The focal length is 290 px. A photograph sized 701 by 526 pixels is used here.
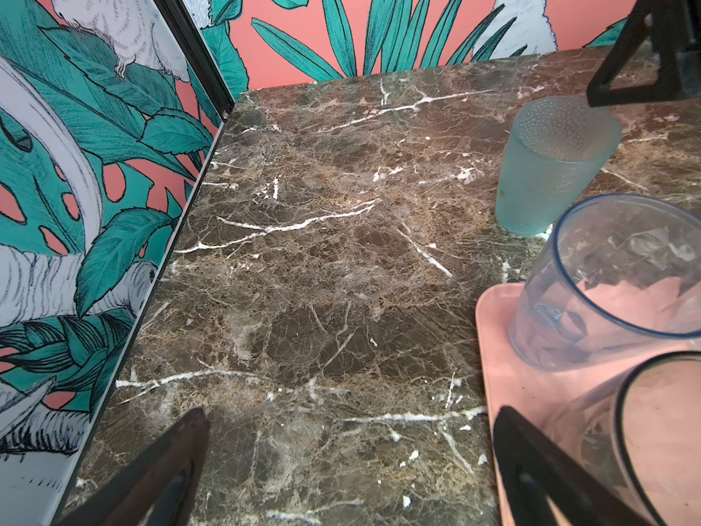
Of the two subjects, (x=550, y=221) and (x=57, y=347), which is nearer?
(x=550, y=221)

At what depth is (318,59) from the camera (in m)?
0.525

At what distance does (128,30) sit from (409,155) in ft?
1.415

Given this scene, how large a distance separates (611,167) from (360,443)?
1.343 ft

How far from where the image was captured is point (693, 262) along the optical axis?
6.57 inches

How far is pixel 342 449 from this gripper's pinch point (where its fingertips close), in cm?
20.2

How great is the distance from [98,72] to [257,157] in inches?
8.33

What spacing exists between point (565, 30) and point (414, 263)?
45.4cm

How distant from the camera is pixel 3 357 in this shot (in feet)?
0.925

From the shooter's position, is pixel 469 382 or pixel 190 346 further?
pixel 190 346

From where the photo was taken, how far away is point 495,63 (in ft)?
1.585

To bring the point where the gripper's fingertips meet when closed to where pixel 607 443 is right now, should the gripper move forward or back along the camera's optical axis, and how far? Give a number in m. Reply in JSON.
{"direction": "forward", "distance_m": 0.042}

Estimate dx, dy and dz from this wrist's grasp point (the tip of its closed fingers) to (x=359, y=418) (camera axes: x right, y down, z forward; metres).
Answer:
(0.010, 0.085, 0.182)

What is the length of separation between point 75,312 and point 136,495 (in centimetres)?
39.2

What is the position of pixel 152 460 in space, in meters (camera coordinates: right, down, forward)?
(-0.048, 0.045, 0.073)

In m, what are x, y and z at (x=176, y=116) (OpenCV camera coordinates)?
(-0.297, -0.234, 0.494)

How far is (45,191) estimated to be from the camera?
1.020 feet

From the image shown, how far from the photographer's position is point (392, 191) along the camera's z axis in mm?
394

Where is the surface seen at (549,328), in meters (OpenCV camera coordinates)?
(0.132, 0.040, 0.199)

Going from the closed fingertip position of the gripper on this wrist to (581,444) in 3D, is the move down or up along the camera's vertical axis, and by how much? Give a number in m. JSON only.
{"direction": "down", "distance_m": 0.042}

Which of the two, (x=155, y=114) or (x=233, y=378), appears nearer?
(x=233, y=378)

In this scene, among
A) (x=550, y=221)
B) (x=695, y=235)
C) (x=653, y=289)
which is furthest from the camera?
(x=550, y=221)

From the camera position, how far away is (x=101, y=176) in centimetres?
37.0

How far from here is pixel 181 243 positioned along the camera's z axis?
0.414 meters

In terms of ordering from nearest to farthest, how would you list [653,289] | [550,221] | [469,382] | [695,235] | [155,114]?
[695,235] → [653,289] → [469,382] → [550,221] → [155,114]

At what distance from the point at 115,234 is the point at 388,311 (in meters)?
0.370

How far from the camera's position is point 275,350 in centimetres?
32.0
